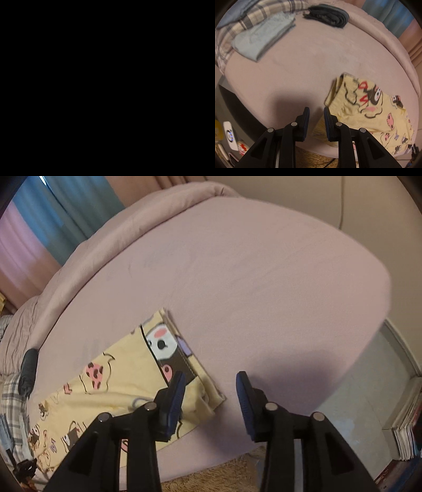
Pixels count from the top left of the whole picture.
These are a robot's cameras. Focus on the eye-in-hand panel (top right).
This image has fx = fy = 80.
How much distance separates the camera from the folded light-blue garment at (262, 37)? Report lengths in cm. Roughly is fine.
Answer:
roughly 16cm
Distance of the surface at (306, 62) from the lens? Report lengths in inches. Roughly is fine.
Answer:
roughly 7in
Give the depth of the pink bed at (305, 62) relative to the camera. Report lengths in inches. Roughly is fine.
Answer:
roughly 7in
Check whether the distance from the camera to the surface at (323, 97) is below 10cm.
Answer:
no
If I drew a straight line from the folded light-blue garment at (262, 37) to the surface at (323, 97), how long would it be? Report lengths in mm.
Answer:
roughly 241mm
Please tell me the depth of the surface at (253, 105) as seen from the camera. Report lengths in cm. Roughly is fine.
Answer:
roughly 12cm
